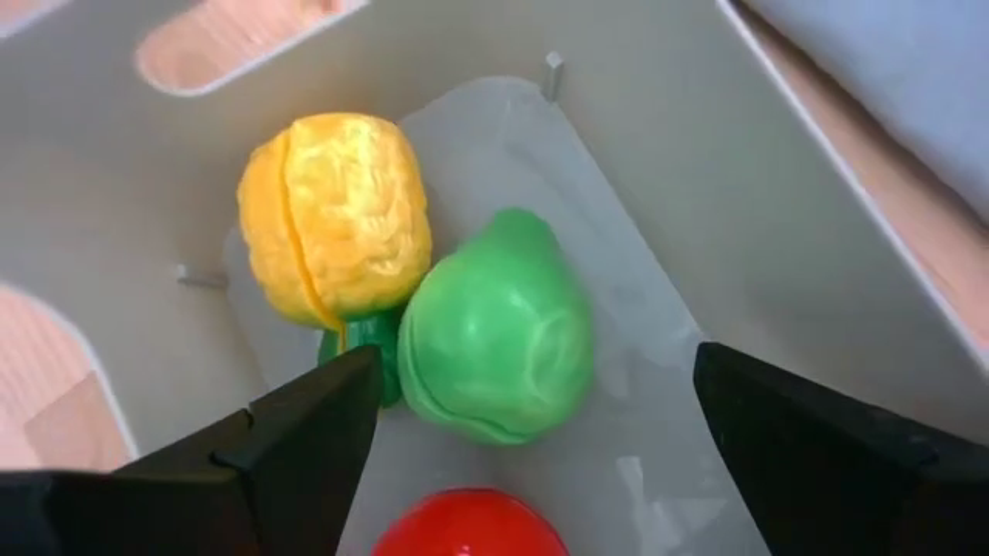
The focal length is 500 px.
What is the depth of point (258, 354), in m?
0.155
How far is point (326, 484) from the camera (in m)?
0.080
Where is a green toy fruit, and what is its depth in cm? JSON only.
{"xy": [496, 337], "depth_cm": 10.3}
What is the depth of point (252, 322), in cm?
15.6
